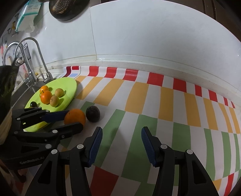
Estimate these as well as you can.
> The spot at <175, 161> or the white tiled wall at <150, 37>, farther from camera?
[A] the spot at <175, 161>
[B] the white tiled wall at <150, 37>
B
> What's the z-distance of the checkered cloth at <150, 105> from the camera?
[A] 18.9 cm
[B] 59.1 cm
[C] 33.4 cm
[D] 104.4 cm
A
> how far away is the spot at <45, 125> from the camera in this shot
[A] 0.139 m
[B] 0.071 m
A
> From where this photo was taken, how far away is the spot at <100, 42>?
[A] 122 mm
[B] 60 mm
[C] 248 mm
C
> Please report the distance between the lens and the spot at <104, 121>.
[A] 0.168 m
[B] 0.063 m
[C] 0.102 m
A
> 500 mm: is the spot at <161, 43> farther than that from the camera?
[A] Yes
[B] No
B
